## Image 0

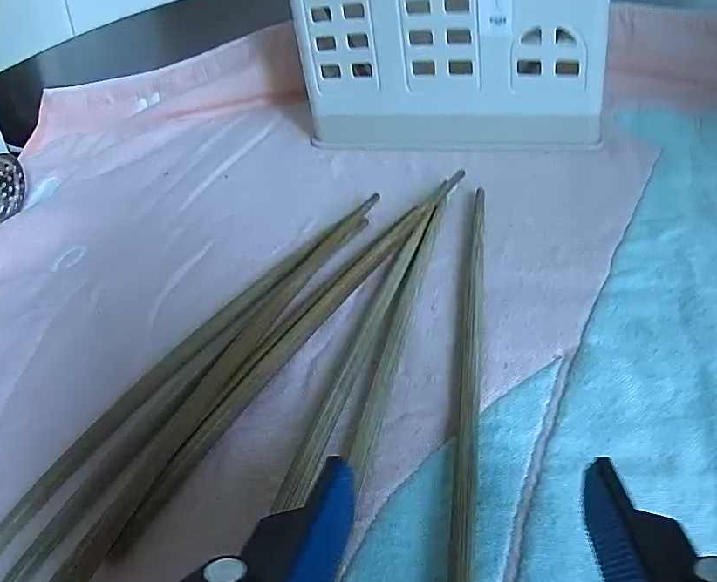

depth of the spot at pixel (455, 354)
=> Approx. 18.9 cm.
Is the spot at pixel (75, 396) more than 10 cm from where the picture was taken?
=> Yes.
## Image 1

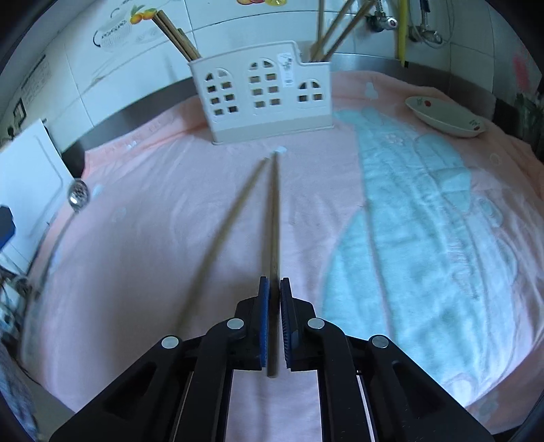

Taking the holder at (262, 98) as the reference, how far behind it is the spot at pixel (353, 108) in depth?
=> Approx. 9.7 cm.
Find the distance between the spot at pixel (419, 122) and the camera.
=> Approx. 28.1 cm.
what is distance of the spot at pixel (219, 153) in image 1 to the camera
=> Approx. 27.9 cm.
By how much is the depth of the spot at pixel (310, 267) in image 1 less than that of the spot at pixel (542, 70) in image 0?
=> 13.3 cm.
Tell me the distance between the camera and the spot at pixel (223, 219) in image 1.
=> Approx. 19.0 cm.
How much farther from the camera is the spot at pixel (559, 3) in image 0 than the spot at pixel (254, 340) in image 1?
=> 18.1 cm.
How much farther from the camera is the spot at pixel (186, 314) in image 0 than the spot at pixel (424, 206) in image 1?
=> 8.0 cm.
